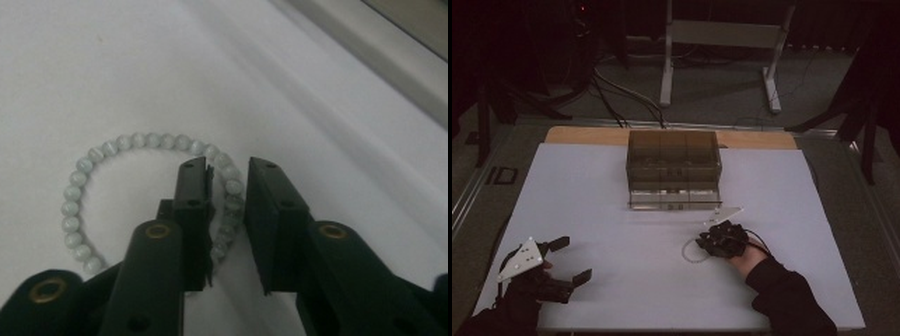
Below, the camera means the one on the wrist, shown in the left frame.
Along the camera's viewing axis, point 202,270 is 7.8 cm out.
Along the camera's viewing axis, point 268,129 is 12.5 cm out.
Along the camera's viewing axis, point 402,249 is 11.2 cm out.
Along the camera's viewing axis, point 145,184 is 11.3 cm out.
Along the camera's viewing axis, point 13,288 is 9.7 cm out.
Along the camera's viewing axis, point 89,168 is 11.4 cm out.
